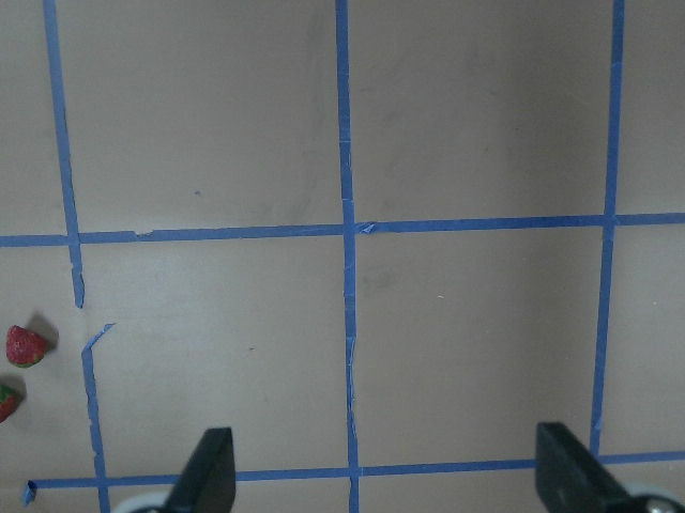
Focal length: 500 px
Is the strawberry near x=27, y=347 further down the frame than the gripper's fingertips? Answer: no
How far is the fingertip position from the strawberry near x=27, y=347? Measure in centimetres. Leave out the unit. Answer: 39
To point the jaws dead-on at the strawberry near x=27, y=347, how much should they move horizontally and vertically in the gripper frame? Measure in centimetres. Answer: left by 29, down by 5
